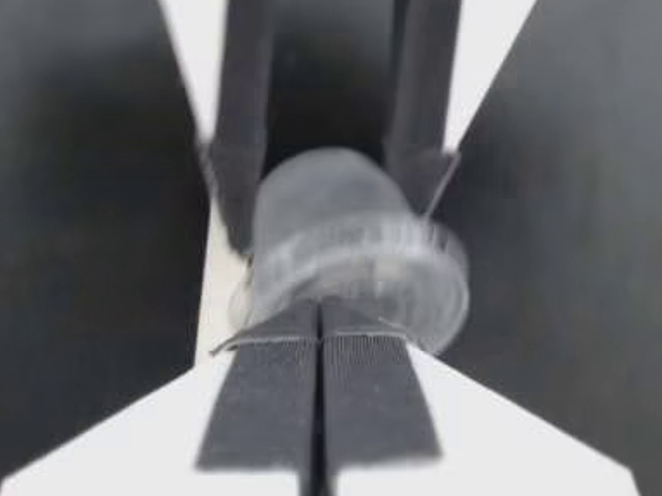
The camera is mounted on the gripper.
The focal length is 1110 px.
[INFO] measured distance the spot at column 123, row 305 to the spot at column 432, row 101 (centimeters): 8.5
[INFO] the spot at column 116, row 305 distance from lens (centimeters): 23.1
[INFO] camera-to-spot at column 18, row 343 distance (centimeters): 22.5
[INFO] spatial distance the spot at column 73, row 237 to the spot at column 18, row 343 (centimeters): 2.6
